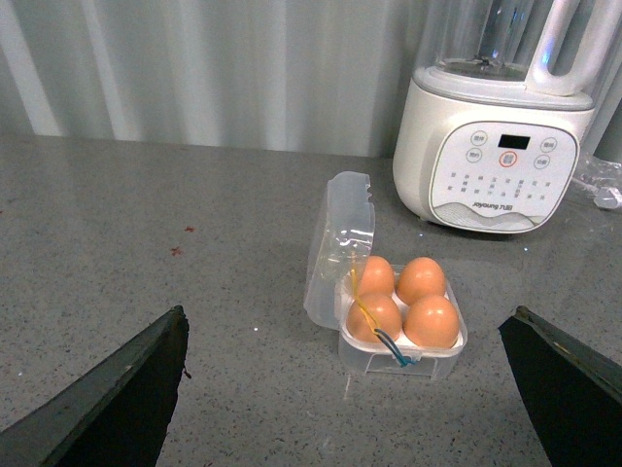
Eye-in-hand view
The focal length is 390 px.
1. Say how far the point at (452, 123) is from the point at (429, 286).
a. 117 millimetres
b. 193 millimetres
b
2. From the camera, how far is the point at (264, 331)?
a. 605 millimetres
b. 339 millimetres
b
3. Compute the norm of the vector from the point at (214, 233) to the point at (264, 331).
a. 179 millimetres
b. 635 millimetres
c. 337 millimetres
a
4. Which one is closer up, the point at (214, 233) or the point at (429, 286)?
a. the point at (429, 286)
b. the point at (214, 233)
a
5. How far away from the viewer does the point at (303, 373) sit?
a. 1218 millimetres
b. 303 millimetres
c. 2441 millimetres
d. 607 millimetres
b
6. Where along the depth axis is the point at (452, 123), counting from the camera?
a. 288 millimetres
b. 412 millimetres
b
